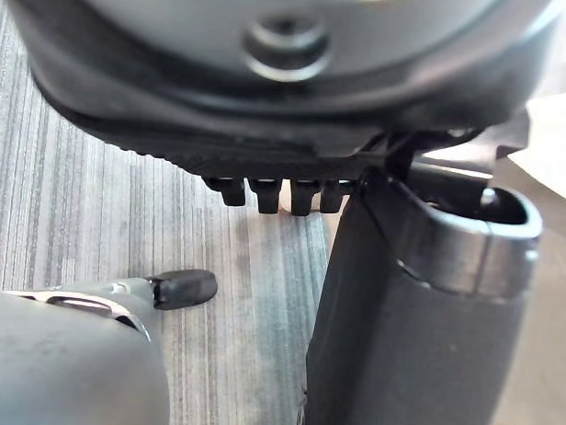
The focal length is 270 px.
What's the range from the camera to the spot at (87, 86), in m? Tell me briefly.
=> The spot at (87, 86) lies at roughly 0.052 m from the camera.
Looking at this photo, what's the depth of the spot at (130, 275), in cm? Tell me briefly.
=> The distance between the lens and the spot at (130, 275) is 50.5 cm.
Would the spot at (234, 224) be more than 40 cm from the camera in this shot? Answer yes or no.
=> yes
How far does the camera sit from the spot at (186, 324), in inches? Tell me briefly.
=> The camera is separated from the spot at (186, 324) by 20.3 in.
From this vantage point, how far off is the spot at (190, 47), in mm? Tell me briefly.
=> The spot at (190, 47) appears at a camera distance of 48 mm.
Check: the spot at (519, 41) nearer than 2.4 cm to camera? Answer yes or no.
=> no
